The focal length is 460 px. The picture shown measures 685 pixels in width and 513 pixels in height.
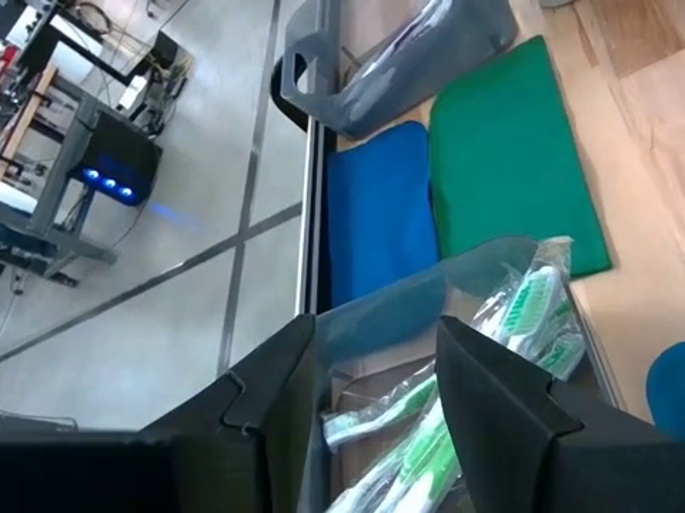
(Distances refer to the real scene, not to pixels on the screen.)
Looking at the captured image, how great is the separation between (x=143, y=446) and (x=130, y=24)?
16.875 ft

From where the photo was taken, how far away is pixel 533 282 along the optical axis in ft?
0.59

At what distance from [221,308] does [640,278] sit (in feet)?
6.58

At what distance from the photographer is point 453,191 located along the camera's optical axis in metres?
0.34

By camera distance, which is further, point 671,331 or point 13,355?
point 13,355

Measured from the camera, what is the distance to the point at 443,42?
0.37 metres

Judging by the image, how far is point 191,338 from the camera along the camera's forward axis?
2.17m

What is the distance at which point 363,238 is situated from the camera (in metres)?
0.38

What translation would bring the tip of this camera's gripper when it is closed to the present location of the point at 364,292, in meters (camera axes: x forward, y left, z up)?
(0.248, -0.006, -0.008)

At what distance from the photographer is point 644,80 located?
0.928ft

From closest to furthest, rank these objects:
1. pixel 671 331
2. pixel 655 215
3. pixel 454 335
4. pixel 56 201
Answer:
pixel 454 335 → pixel 671 331 → pixel 655 215 → pixel 56 201

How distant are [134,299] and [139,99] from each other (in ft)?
5.99

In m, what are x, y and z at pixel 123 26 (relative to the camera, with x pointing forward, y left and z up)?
(4.207, 2.001, 2.105)

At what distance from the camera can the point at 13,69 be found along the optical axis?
3290mm

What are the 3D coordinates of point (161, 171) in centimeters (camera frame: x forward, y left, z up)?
(338.6, 132.3, 62.2)

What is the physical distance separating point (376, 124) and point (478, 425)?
0.39 m

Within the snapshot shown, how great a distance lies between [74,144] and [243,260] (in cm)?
187.1

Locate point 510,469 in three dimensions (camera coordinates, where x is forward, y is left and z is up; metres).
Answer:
(0.070, -0.026, -0.033)

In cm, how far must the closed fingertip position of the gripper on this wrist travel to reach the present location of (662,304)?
19.1

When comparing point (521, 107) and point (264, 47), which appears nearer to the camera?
point (521, 107)

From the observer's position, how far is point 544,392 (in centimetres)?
6.8

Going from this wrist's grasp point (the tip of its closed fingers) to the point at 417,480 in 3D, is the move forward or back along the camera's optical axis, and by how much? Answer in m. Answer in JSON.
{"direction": "forward", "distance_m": 0.118}

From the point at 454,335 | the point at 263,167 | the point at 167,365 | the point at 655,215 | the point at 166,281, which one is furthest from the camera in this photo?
the point at 166,281

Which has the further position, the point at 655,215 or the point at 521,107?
the point at 521,107

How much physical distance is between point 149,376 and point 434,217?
2.29 metres

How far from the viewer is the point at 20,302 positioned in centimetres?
432.1

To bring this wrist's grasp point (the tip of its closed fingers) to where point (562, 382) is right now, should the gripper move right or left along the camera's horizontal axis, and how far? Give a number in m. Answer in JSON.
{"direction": "right", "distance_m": 0.024}
